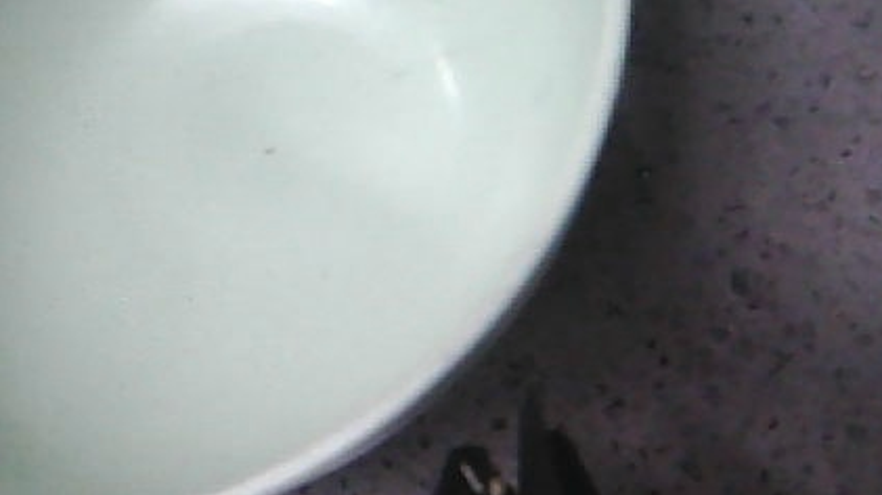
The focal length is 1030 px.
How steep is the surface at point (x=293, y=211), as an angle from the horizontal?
1 degree
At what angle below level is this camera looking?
68 degrees
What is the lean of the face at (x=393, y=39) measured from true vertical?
67 degrees
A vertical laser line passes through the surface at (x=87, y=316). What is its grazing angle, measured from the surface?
57 degrees
